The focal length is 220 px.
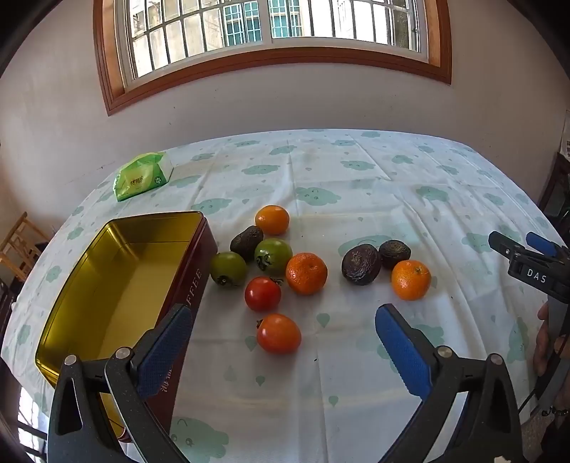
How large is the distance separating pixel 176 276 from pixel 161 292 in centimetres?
7.3

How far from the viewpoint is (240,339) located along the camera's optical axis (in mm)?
172

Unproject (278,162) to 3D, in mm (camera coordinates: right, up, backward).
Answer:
(-11, 157, -415)

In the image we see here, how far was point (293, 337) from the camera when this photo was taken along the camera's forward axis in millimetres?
149

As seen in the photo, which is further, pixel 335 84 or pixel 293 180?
pixel 335 84

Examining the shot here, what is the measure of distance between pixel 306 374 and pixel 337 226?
17.8cm

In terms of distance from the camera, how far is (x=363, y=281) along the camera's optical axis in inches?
7.42

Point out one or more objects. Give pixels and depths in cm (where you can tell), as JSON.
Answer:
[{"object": "wooden chair", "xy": [21, 242]}, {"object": "green tissue pack", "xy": [143, 175], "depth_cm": 38.0}]

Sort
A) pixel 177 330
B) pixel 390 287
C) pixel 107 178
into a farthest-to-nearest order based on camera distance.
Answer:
pixel 107 178 → pixel 390 287 → pixel 177 330

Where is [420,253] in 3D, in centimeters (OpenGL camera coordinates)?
(15.9, -1.3, -22.0)

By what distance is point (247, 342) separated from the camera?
17.0cm

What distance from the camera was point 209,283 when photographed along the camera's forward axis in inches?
8.62

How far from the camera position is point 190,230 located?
9.94 inches

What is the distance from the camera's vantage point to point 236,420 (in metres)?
0.121

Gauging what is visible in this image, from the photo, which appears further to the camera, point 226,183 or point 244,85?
point 244,85

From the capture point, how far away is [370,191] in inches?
12.53

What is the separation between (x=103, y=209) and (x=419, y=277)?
59.6 centimetres

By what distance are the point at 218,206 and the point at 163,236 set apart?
0.097m
